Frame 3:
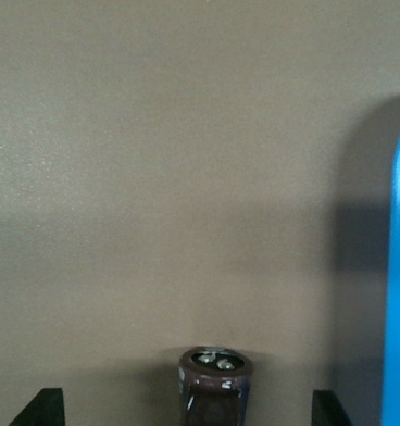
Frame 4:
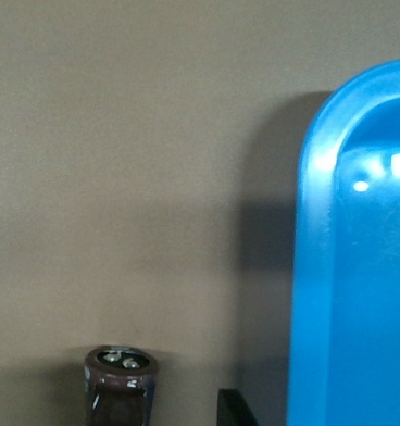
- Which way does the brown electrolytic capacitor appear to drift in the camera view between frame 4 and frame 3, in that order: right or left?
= right
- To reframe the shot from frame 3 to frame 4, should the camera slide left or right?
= right
